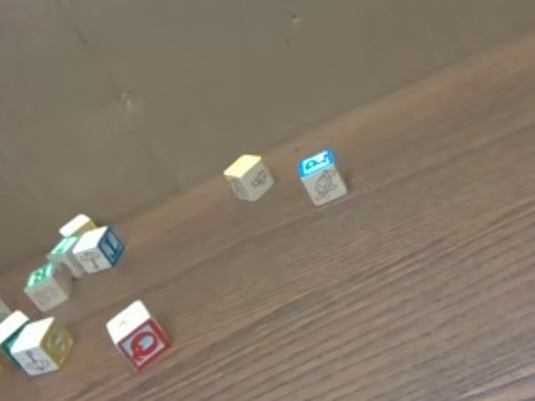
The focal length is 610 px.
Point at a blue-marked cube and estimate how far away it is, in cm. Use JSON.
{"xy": [101, 247], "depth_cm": 57.5}
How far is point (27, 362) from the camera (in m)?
0.472
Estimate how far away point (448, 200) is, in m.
0.427
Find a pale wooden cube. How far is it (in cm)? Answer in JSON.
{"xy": [321, 178], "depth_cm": 49.3}
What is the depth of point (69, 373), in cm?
46.1
